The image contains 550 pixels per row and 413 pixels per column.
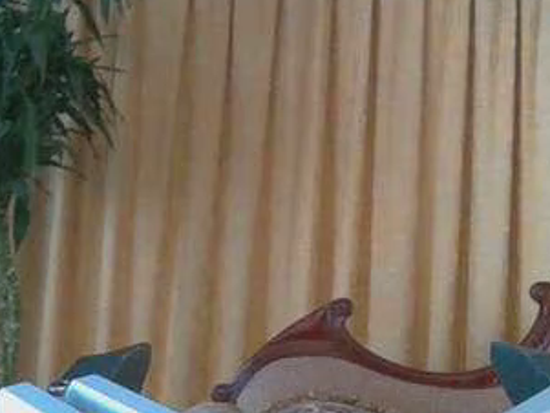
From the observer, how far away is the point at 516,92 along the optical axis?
2.49 meters

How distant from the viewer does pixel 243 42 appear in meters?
2.61

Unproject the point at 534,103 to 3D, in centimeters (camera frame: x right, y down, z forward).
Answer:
(90.3, -36.0, 247.4)

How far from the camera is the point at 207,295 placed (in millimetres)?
2599

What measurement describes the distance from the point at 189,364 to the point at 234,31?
1.22 m

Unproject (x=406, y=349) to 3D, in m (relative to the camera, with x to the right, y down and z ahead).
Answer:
(0.453, 0.492, 2.477)

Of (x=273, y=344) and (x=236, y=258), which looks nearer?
(x=273, y=344)

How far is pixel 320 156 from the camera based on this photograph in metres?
2.56

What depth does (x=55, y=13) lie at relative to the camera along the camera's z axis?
2.05m

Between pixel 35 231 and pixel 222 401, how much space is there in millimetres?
1040

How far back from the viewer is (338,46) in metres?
2.58

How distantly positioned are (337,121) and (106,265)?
0.97m

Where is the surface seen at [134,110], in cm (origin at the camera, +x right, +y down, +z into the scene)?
(-51.4, -35.2, 263.1)

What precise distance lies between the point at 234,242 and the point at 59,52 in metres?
0.94

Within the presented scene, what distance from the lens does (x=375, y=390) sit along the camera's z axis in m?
1.92

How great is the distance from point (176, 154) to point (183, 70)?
310mm

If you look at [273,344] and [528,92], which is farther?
[528,92]

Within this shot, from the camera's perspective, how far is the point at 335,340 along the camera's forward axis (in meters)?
1.99

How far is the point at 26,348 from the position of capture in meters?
2.55

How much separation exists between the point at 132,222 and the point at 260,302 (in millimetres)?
546

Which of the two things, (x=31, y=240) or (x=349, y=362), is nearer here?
(x=349, y=362)
